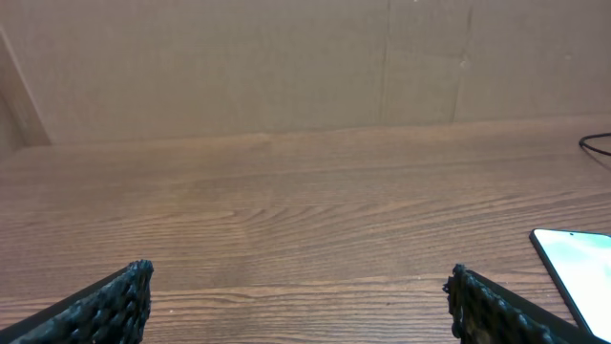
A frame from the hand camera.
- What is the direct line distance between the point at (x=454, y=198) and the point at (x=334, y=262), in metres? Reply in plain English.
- The vector from the point at (x=454, y=198) to the point at (x=334, y=262) has a length of 0.19m.
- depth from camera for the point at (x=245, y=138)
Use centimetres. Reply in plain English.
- In this image, the depth of the point at (x=245, y=138) is roughly 60cm.
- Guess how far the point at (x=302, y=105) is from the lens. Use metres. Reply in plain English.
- The distance between the lens and the point at (x=302, y=105) is 0.58m.
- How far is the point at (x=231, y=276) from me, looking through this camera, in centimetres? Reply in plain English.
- From the lens, the point at (x=231, y=276) is about 31cm away.
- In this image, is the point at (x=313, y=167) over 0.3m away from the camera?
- yes
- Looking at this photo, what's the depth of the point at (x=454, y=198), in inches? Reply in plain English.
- The point at (x=454, y=198) appears at a camera distance of 16in.
